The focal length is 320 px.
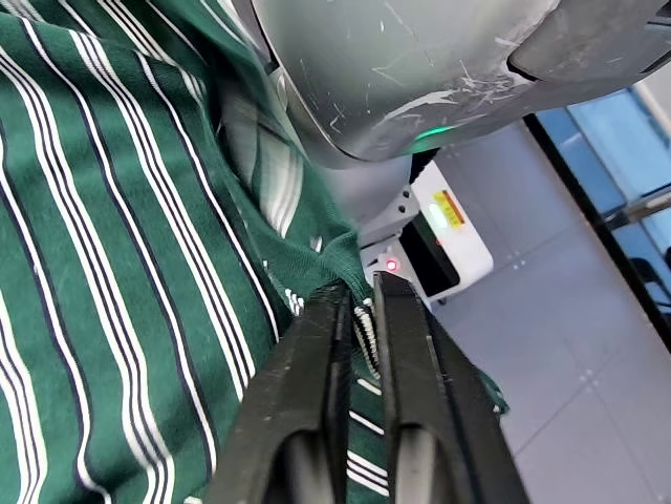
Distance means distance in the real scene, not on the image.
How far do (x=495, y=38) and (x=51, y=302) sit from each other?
0.608ft

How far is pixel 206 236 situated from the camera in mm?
128

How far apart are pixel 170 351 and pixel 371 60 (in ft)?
0.48

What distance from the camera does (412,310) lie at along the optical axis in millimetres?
74

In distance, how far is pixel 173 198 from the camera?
131 millimetres

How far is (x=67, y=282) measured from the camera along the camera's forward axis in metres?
0.11

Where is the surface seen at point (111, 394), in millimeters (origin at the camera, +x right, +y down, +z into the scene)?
(-77, 41, 104)

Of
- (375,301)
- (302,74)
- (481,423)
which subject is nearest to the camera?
(481,423)

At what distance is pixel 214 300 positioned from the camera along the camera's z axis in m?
0.12

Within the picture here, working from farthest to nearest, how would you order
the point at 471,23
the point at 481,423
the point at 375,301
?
the point at 471,23
the point at 375,301
the point at 481,423

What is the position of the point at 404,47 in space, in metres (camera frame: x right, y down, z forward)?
(0.025, -0.093, 0.134)

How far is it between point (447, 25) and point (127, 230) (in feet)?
0.48

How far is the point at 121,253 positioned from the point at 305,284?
71mm

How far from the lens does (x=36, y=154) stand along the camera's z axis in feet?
0.39

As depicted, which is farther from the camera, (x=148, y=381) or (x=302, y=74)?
(x=302, y=74)

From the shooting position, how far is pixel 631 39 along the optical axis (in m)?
0.12

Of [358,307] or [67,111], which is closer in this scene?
[358,307]

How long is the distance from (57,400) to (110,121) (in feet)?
0.36

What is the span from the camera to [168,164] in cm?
13.6

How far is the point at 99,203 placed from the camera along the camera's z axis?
12.2cm

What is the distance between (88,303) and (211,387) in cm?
5.1

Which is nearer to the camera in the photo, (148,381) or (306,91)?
(148,381)

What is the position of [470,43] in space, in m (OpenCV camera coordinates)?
(0.048, -0.088, 0.123)
